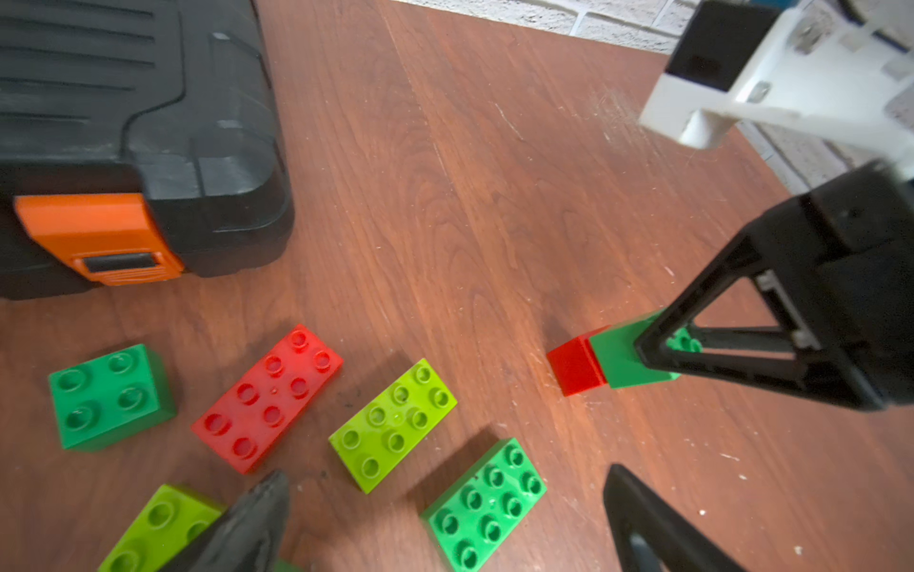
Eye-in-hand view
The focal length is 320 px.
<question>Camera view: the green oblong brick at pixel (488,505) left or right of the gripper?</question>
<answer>right</answer>
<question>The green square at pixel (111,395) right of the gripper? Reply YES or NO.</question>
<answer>NO</answer>
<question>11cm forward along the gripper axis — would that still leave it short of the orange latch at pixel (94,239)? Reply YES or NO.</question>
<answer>NO</answer>
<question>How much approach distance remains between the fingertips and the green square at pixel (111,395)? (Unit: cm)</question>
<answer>about 4.4cm</answer>
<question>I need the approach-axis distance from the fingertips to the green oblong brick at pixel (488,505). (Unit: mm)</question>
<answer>about 42mm</answer>
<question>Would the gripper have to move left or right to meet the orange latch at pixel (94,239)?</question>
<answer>left</answer>
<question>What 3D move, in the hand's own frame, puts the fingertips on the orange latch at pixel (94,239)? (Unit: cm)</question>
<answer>left by 14.5cm, up by 4.8cm and forward by 6.4cm</answer>
